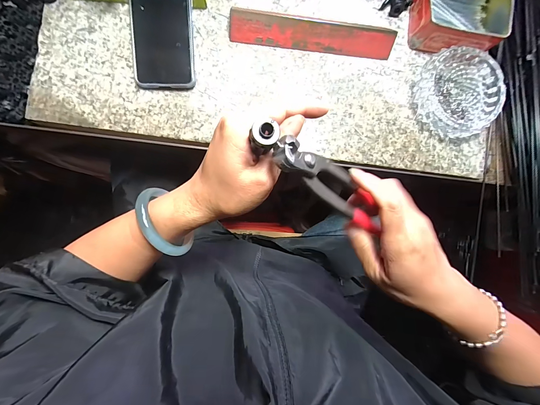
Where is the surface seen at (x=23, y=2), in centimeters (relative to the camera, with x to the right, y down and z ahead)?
(-31.4, -25.5, 31.9)

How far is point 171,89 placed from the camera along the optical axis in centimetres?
33.3

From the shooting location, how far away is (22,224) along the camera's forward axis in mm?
881

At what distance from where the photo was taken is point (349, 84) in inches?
14.31

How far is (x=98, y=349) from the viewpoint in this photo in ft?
0.570

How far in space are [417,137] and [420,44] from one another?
134 mm

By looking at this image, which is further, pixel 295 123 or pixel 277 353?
pixel 277 353

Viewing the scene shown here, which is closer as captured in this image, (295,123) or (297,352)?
(295,123)

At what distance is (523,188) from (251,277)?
42.2cm

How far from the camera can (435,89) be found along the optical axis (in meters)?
0.365

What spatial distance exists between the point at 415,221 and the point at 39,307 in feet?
1.116

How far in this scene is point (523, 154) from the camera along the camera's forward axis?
37.5cm

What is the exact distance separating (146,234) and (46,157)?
619mm

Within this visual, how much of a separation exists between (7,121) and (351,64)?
46.5 cm

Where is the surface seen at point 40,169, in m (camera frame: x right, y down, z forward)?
(-0.633, -0.091, 0.691)

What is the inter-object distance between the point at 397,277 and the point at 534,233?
0.306 meters

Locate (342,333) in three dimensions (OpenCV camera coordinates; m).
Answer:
(0.077, 0.140, 0.267)

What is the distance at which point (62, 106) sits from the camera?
0.317 metres

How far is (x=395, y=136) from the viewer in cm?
36.7

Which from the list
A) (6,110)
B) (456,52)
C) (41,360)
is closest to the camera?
(41,360)

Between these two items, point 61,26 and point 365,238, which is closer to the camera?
point 365,238

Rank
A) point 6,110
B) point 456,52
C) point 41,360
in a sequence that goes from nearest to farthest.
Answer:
1. point 41,360
2. point 6,110
3. point 456,52

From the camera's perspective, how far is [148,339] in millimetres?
193
